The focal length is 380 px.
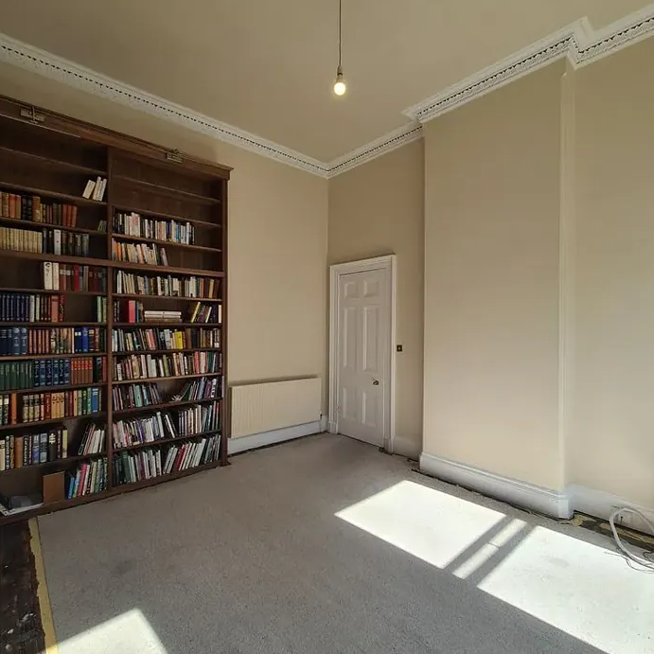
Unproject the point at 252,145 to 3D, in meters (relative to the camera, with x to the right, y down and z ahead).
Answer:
(-0.83, -2.02, 4.24)

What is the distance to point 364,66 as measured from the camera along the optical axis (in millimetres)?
3040

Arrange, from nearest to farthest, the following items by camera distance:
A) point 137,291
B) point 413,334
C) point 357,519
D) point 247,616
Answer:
point 247,616
point 357,519
point 137,291
point 413,334

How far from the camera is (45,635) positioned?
1.70 metres

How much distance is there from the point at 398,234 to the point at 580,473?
2737 mm

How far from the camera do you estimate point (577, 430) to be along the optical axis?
9.52 feet

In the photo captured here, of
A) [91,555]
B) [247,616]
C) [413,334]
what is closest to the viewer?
[247,616]

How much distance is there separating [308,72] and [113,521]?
372cm

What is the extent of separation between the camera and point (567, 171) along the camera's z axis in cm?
286

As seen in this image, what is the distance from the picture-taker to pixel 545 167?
9.42 feet

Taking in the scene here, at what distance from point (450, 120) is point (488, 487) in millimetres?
3250

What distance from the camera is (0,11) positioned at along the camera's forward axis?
251 cm

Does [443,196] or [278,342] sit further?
[278,342]

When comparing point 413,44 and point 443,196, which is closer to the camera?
point 413,44

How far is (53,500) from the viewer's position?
282cm

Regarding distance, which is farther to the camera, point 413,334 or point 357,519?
point 413,334

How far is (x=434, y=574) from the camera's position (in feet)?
7.03

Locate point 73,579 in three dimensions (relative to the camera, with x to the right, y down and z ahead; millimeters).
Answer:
(-1375, 1369, 2062)

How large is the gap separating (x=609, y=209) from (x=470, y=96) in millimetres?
1502

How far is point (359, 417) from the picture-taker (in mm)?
4580

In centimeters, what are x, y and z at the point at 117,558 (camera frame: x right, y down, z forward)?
(-124, 137, 225)

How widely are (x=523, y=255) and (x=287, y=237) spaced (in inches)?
104

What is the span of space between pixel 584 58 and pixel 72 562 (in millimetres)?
4837
